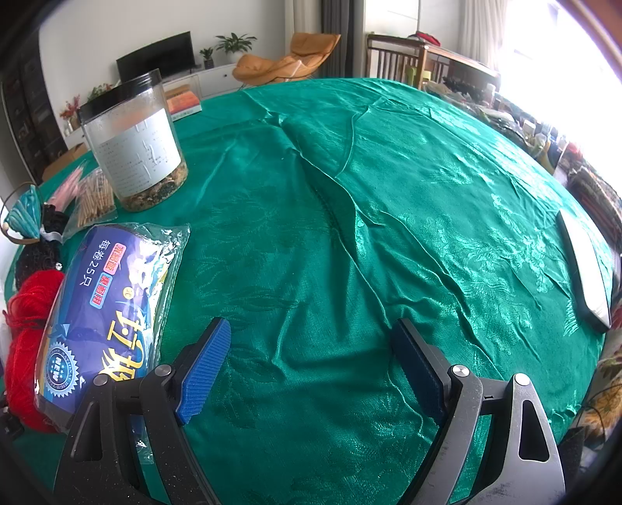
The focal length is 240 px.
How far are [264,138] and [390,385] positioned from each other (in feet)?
0.836

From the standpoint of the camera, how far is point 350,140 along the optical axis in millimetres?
231

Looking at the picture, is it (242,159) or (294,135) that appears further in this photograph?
(294,135)

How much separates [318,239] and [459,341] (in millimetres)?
103

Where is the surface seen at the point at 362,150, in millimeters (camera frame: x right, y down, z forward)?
(54, -108, 221)

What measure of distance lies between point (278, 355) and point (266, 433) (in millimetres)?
39

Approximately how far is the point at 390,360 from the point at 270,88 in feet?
1.703

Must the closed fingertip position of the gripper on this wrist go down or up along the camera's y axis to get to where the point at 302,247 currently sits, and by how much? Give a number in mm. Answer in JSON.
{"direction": "up", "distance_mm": 42}

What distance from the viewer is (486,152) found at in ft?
0.808

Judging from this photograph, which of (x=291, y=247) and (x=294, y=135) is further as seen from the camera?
(x=294, y=135)

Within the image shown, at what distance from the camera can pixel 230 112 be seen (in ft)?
1.041

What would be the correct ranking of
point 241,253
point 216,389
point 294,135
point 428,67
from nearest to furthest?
point 216,389, point 241,253, point 294,135, point 428,67

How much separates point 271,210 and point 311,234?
3.7 centimetres

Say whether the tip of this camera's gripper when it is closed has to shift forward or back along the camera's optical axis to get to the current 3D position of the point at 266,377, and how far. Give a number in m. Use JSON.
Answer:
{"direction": "back", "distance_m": 0.029}

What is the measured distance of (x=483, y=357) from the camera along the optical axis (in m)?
0.096

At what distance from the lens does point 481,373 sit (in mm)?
91

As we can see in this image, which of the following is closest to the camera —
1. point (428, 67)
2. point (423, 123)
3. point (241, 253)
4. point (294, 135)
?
point (241, 253)

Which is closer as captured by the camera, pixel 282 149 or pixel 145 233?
pixel 145 233

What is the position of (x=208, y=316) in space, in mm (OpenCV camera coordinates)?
(-54, 32, 119)

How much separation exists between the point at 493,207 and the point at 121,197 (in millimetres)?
343

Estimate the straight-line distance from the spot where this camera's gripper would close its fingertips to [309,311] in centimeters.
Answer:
1.3

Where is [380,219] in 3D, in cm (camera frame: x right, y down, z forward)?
(4.9, -2.6, 15.9)

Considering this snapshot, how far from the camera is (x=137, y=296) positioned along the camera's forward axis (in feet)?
0.299

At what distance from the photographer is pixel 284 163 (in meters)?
0.204

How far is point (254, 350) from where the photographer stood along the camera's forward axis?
10.8 cm

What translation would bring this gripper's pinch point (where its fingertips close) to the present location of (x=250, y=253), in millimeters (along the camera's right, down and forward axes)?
(-36, -39, 15)

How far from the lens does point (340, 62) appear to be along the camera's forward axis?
1.782 meters
